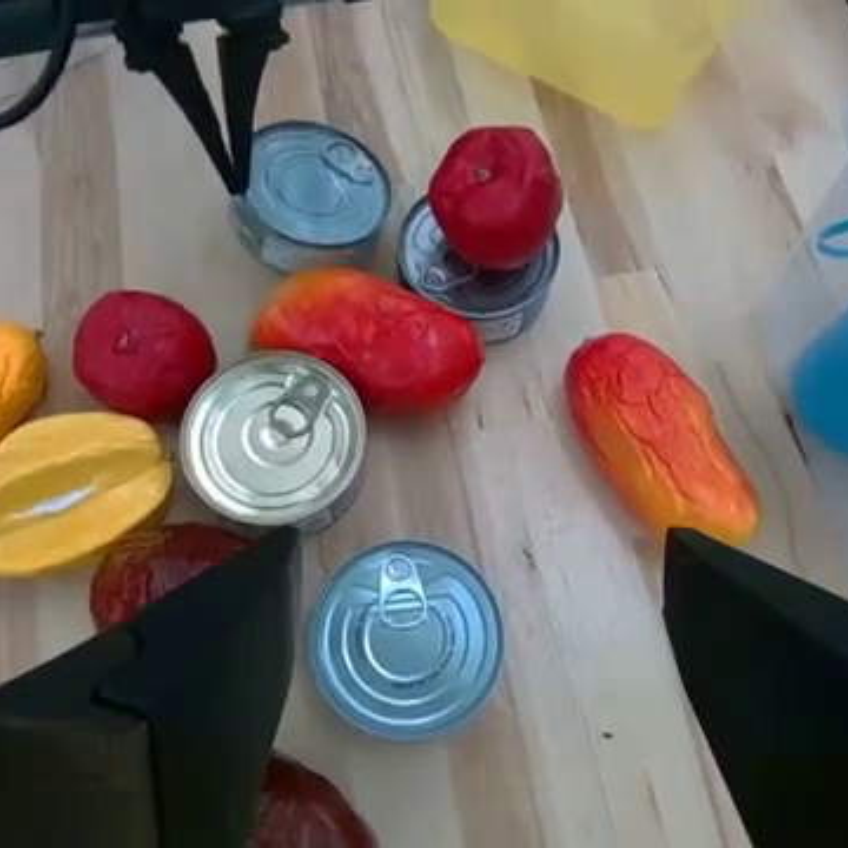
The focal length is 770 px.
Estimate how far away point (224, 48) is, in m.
0.342
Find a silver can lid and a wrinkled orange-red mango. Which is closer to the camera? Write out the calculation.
Silver can lid: pixel (319, 189), depth ≈ 42.1 cm
Wrinkled orange-red mango: pixel (641, 413), depth ≈ 35.0 cm
Comparison: 35.0 < 42.1
Answer: wrinkled orange-red mango
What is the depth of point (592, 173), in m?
0.464
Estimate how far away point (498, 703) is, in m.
0.355
